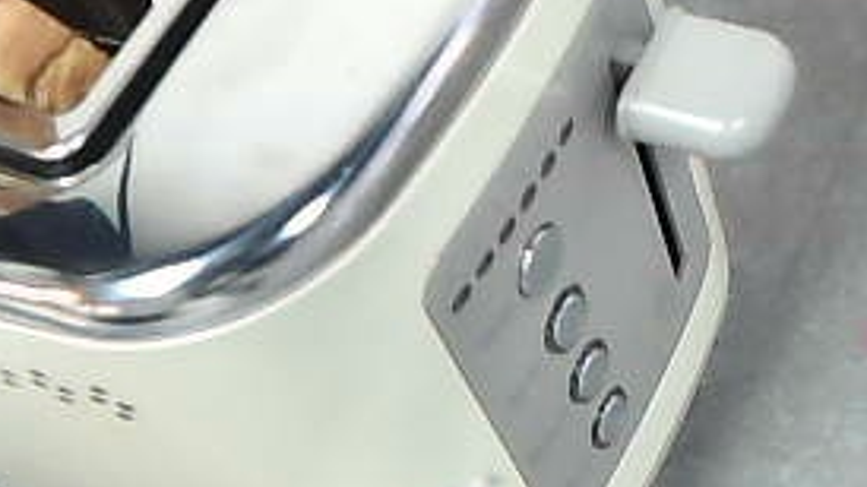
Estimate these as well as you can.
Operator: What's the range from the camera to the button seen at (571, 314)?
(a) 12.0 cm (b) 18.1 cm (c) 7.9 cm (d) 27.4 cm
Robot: d
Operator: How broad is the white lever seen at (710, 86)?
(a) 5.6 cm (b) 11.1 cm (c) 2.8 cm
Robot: c
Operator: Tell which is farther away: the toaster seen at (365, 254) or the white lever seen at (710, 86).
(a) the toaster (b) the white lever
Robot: b
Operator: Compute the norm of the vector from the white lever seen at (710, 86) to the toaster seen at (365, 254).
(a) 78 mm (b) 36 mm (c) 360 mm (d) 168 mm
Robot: a
